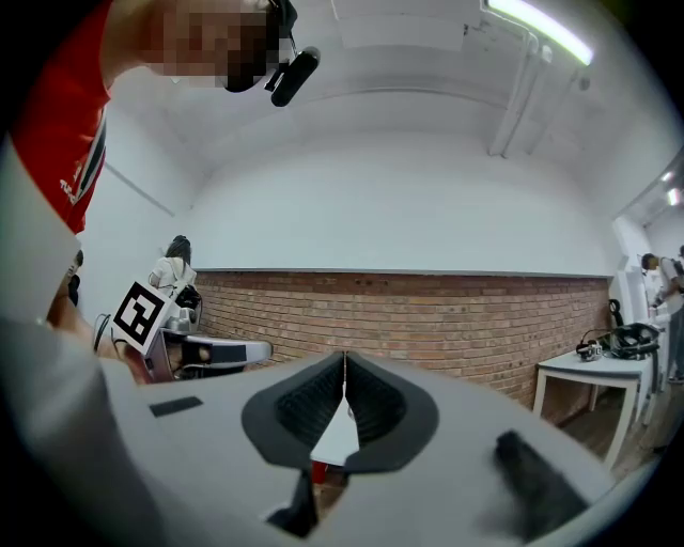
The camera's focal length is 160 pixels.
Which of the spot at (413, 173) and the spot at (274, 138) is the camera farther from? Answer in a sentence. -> The spot at (274, 138), it's more distant.
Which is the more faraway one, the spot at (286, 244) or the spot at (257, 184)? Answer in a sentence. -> The spot at (257, 184), it's more distant.
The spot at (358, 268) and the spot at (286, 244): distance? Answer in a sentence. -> I'd say 0.60m.
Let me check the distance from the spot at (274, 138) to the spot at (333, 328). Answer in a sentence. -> I get 2.38m.
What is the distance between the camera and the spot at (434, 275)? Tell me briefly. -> Approximately 1.07m.
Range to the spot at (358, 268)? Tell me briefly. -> About 1.04m from the camera.
